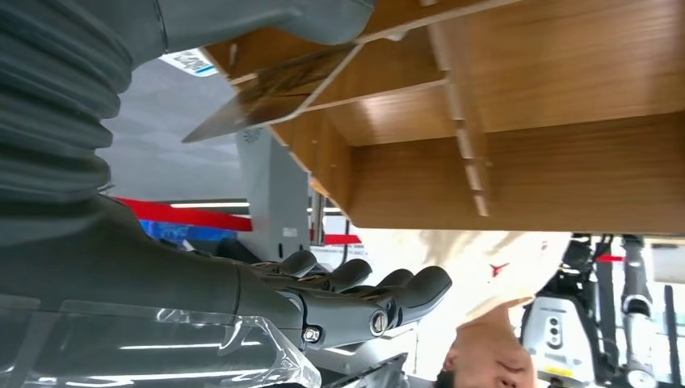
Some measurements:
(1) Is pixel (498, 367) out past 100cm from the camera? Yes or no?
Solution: No
